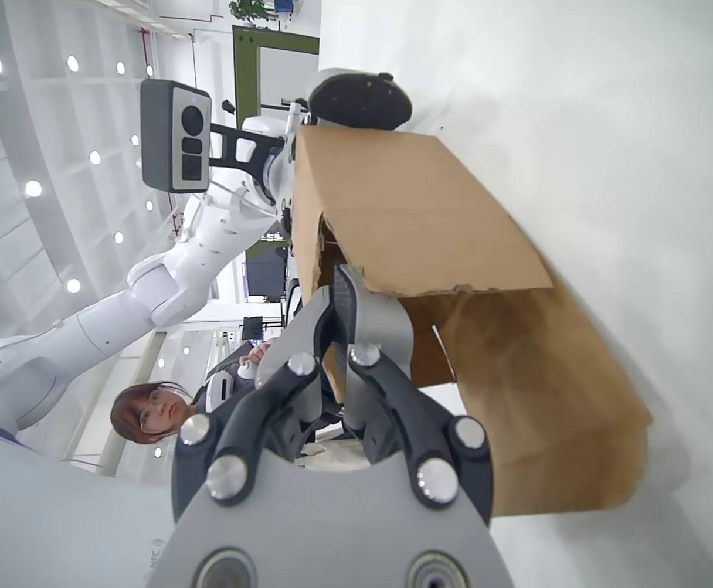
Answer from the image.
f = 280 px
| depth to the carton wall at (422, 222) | 10.4 cm |
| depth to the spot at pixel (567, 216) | 9.0 cm |
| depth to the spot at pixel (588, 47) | 7.4 cm |
